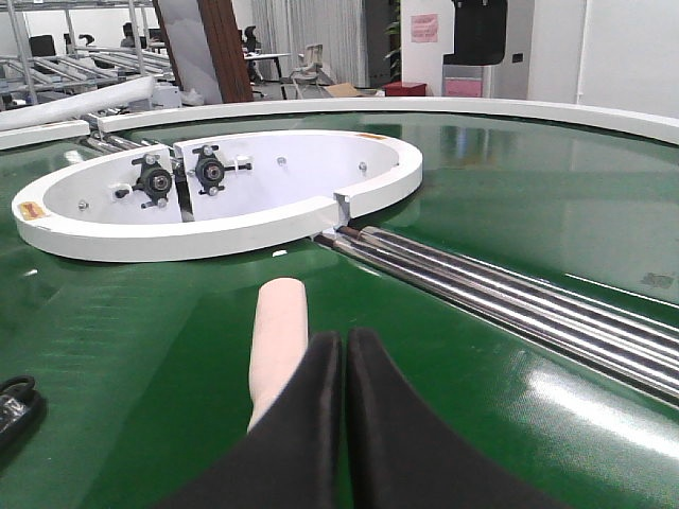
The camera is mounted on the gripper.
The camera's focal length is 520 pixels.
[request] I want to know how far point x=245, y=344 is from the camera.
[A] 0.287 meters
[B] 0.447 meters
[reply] B
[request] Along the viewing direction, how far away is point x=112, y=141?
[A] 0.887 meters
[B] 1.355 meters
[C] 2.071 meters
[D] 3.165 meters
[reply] B
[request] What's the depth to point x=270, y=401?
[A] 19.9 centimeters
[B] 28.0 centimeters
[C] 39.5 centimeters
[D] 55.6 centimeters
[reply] B
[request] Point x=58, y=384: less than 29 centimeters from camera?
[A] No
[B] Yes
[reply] A
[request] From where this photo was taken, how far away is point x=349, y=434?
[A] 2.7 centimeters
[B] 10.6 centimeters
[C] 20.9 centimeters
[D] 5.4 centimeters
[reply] B
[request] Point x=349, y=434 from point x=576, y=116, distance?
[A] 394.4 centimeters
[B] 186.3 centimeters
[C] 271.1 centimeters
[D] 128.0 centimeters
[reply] D
